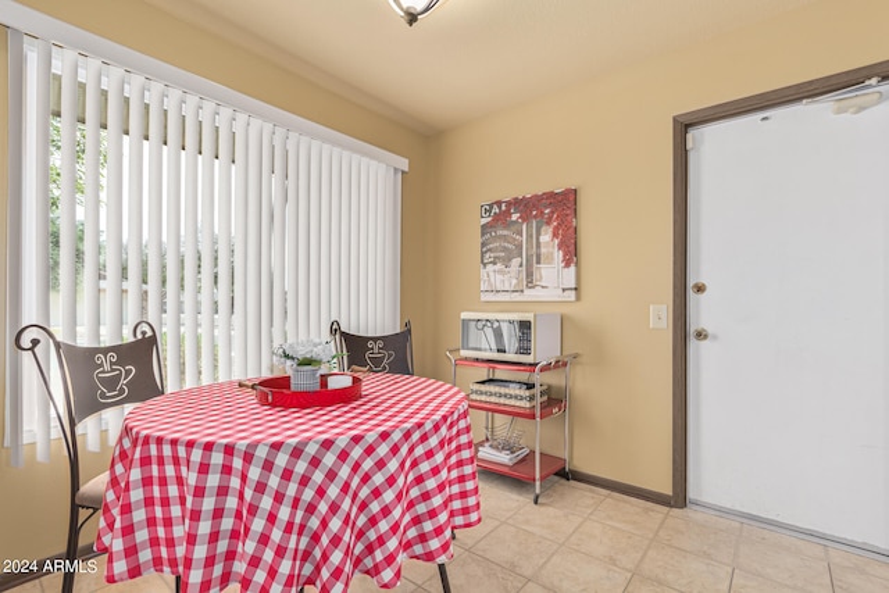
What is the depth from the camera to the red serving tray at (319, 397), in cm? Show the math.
Edges: (255, 394), (362, 387)
Real size across the view ≈ 34.2 cm
Apparent size = √((362 − 255)² + (394 − 387)²) = 107 px
Focal length ≈ 450 px
Distance from the camera = focal length × real size / apparent size = 450 × 34.2 / 107 = 143.8 cm
